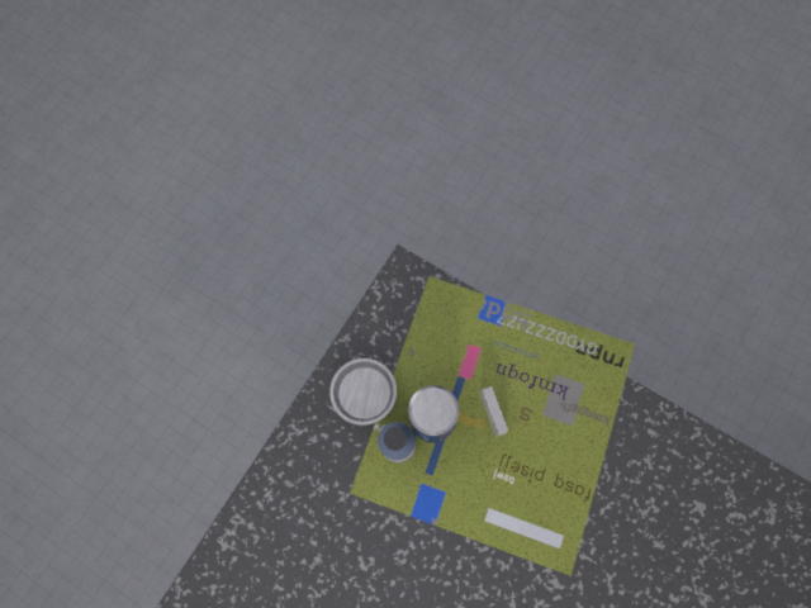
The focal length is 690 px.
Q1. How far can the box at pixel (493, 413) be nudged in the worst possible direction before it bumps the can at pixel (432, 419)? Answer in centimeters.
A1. Approximately 4.5 cm.

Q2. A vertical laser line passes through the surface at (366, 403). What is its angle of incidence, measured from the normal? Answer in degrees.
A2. Approximately 0 degrees.

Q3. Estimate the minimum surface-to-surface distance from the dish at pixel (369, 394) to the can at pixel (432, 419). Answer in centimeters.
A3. Approximately 2.8 cm.

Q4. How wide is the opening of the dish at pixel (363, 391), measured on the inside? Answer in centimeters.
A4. Approximately 8.8 cm.

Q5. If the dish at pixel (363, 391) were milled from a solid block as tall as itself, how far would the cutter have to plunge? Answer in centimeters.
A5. Approximately 1.7 cm.

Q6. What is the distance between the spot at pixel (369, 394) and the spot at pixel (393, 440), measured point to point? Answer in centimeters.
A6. Approximately 13.8 cm.

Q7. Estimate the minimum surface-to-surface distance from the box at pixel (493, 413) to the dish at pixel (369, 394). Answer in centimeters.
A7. Approximately 12.2 cm.

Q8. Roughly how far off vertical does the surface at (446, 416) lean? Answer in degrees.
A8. Approximately 89 degrees.

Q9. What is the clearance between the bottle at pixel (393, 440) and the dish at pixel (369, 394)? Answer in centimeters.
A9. Approximately 1.7 cm.

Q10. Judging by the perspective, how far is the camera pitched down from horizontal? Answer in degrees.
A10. Approximately 74 degrees.

